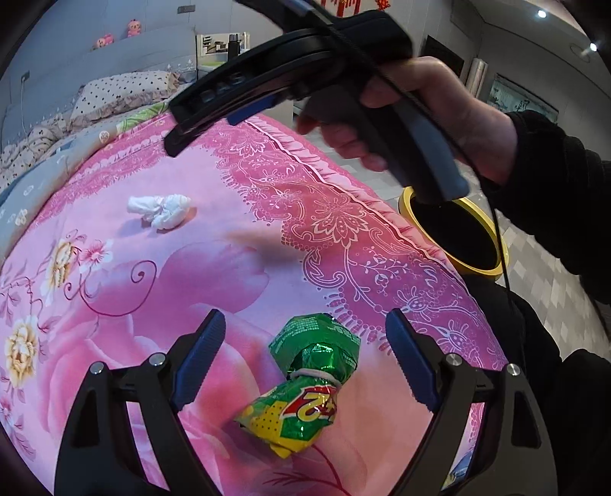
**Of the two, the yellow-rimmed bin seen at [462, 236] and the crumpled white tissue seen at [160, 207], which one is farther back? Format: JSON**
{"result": "yellow-rimmed bin"}

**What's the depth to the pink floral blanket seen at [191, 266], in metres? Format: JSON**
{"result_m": 0.211}

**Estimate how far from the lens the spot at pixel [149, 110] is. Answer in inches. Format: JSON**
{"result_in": 23.8}

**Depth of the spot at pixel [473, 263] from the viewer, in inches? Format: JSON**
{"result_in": 18.3}

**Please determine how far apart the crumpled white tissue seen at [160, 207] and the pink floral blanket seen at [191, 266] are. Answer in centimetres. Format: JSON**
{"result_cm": 10.0}

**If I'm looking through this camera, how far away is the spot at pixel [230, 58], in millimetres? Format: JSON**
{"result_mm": 1314}

